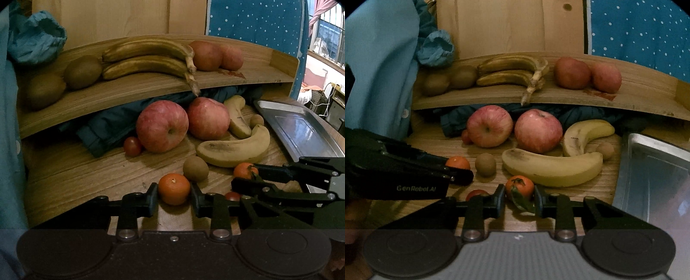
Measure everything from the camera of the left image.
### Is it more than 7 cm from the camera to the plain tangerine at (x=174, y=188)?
yes

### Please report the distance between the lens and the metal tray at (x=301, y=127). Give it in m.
roughly 0.285 m

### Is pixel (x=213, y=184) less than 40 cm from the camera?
yes

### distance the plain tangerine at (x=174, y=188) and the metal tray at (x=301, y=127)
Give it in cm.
roughly 34.0 cm

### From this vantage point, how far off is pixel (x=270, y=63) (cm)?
roughly 42.6 cm

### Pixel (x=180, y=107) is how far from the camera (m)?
roughly 0.193 m

